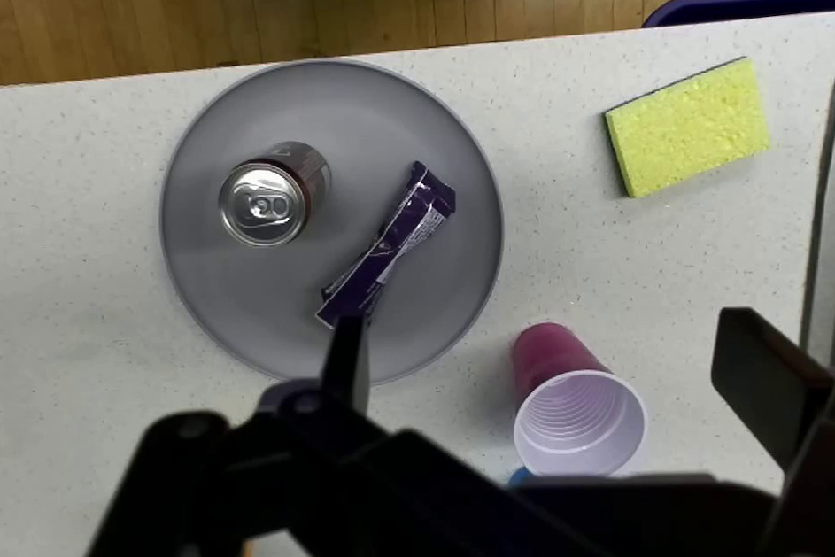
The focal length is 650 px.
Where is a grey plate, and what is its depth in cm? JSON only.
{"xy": [341, 106], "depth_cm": 48.0}
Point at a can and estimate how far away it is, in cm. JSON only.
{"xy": [278, 184], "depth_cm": 39.5}
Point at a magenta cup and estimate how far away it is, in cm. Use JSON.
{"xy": [581, 412], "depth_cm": 50.3}
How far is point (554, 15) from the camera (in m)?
1.278
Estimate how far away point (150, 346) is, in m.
0.546
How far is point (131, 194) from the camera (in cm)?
50.2
